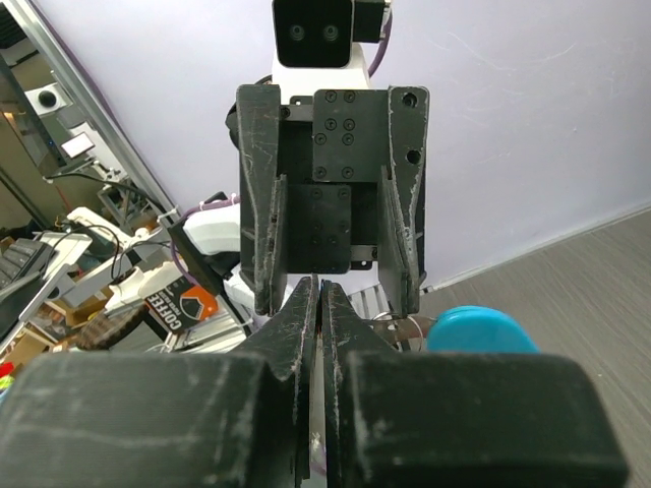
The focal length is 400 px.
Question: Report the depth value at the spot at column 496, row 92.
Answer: around 653 mm

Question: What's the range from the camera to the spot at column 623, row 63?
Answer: around 637 mm

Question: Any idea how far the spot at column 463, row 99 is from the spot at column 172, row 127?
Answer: around 484 mm

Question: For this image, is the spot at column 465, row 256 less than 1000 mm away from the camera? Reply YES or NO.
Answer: YES

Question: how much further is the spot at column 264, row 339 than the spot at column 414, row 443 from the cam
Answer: around 57 mm

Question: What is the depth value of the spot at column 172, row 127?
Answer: around 654 mm

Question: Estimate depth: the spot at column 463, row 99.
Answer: around 657 mm

